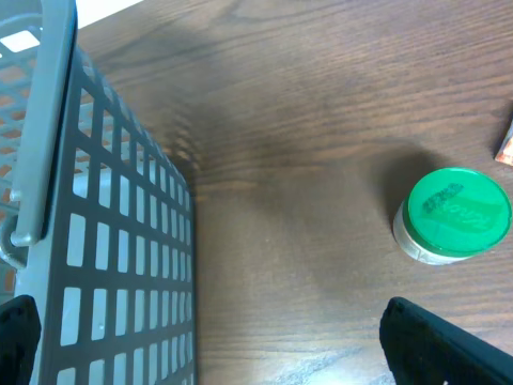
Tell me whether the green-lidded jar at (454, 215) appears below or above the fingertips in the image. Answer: Above
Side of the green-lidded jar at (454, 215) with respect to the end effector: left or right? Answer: Right
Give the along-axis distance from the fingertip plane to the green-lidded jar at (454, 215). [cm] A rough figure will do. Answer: Roughly 15 centimeters
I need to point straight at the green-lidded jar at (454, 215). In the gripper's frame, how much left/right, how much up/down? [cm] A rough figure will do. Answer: Right 18 centimeters, then down 5 centimeters
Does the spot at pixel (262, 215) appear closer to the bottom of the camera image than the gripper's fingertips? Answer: No
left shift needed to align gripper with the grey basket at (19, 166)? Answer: Yes
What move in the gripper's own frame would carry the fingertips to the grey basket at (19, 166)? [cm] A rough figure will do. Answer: Left 7 centimeters, then up 2 centimeters, then forward 5 centimeters
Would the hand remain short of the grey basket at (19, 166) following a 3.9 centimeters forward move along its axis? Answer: Yes
